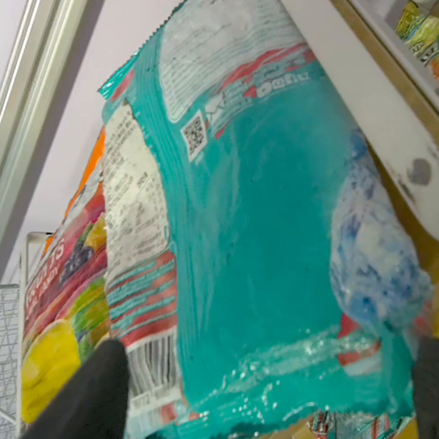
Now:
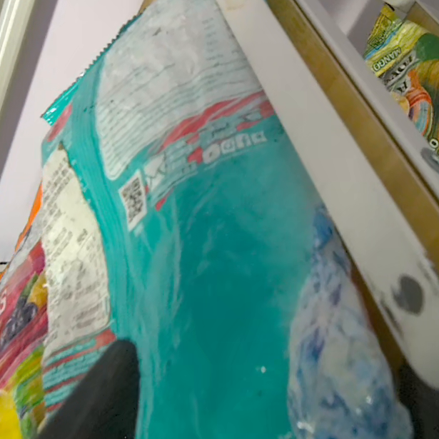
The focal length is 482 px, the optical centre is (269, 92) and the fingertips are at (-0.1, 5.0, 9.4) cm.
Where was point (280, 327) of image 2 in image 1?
[323, 215]
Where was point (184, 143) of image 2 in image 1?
[240, 83]
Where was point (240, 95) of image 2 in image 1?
[288, 45]
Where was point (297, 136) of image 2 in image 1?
[334, 74]
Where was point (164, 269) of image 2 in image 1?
[223, 184]
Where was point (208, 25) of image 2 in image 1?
out of view
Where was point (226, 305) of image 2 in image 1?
[278, 203]
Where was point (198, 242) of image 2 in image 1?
[253, 157]
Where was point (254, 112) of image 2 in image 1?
[299, 58]
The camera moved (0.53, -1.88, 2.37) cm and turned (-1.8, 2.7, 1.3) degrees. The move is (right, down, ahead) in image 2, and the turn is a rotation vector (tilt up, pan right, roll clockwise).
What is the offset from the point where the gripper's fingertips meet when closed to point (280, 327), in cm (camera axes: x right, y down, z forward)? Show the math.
Same point in image 1: (323, 215)
Lens distortion: small
Corrected for the turn = (323, 215) rotated by (1.8, -2.7, -1.3) degrees = (302, 198)
Disparity in y = 198 - 327 = -129 px
Pixels from centre = 198 - 92 = 106 px
Depth = (focal length * move down - pixels from centre * move ahead) / disparity = (482 * (-1.88) - 106 * 2.37) / (-129) = (-906.16 - 251.22) / (-129) = -1157.38 / (-129) = 9.0 cm
Right of the camera: about 0.2 cm
Down from the camera: about 4.1 cm
From the fingertips = (right, down, depth) - fingertips = (0.2, 4.1, 9.0) - (-0.1, 5.0, 9.4) = (0.3, -0.9, -0.4) cm
Is that point where the fingertips would close? maybe
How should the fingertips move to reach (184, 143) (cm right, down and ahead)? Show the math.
Same point in image 1: (240, 83)
Lens distortion: small
Corrected for the turn = (240, 83) rotated by (1.8, -2.7, -1.3) degrees = (217, 69)
Disparity in y = 69 - 143 = -74 px
Pixels from centre = 69 - 92 = -23 px
Depth = (focal length * move down - pixels from centre * move ahead) / disparity = (482 * (-1.88) - (-23) * 2.37) / (-74) = (-906.16 - (-54.51)) / (-74) = -851.65 / (-74) = 11.5 cm
Right of the camera = (x - centre x) * depth / focal length = (184 - 269) * 11.5 / 482 = -2.0 cm
Down from the camera = (y - centre y) * depth / focal length = (143 - 92) * 11.5 / 482 = 1.2 cm
From the fingertips = (right, down, depth) - fingertips = (-2.0, 1.2, 11.5) - (-0.1, 5.0, 9.4) = (-1.9, -3.8, 2.1) cm
Is that point where the fingertips would close? no
